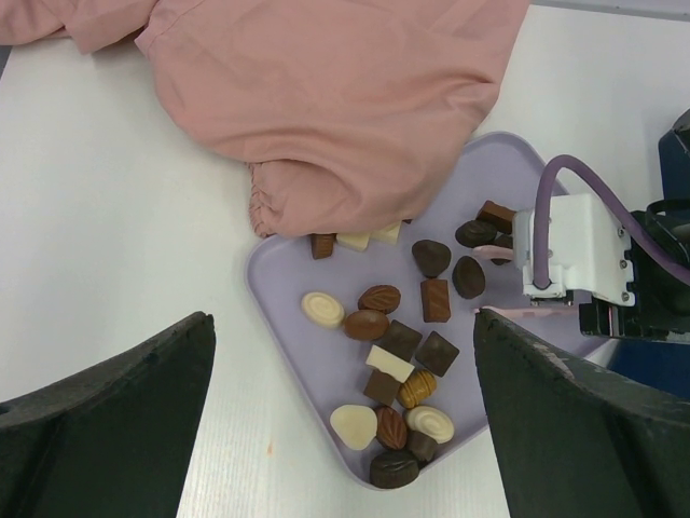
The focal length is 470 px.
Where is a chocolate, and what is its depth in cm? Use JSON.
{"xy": [431, 254], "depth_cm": 39.2}
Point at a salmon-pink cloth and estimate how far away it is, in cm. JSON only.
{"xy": [333, 91], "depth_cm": 41.5}
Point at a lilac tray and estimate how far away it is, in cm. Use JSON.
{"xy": [498, 167], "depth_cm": 45.6}
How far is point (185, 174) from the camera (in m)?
0.422
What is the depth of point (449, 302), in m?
0.390
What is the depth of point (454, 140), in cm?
40.3
